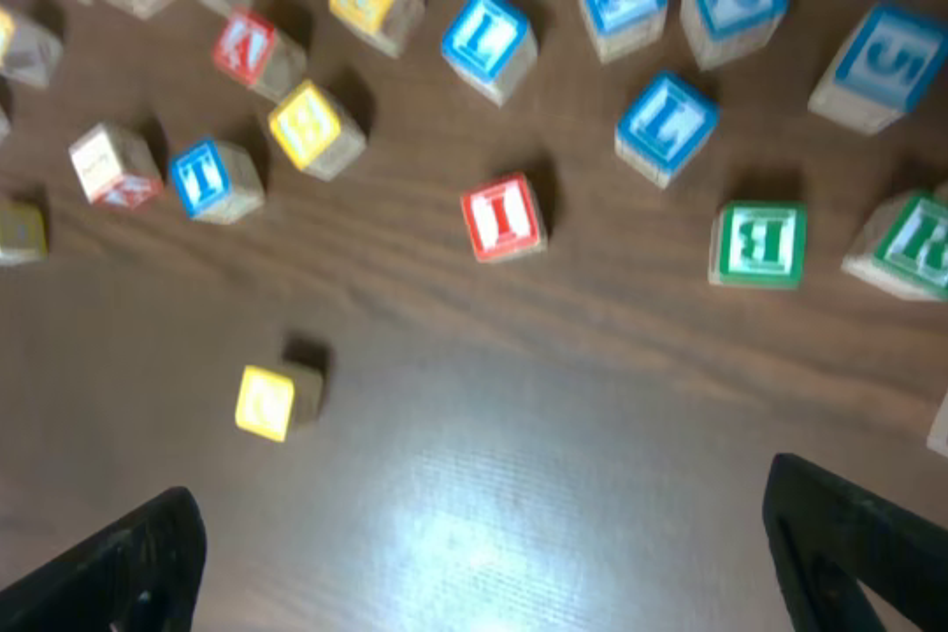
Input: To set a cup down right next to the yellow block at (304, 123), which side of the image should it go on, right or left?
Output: Left.
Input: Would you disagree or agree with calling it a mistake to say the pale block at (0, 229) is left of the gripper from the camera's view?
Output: Disagree.
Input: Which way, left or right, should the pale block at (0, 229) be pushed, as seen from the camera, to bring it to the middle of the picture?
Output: Right.
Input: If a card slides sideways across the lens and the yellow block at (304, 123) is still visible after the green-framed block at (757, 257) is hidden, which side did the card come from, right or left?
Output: Right.
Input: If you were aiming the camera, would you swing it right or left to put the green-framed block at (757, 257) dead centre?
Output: Right.
